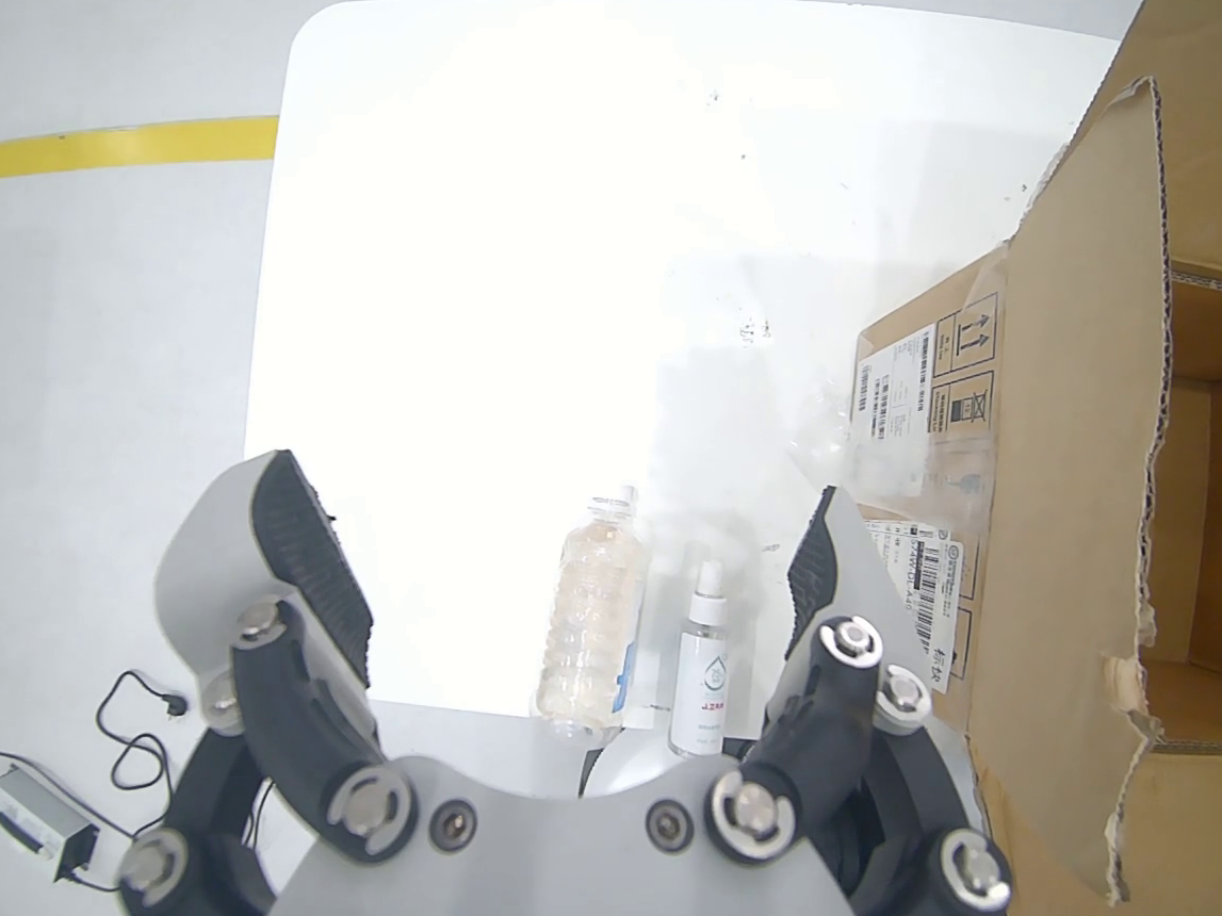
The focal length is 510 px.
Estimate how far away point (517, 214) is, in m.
0.407
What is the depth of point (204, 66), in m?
1.085
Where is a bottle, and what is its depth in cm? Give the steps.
Pixel: (589, 651)
Endpoints: (555, 604), (637, 618)
Size in pixels = √((637 - 555)² + (618 - 604)²) = 83 px
Actual size ≈ 6.0 cm
Depth = focal length × actual size / size in pixels = 510 × 6.0 / 83 = 36.9 cm
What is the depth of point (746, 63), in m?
0.393
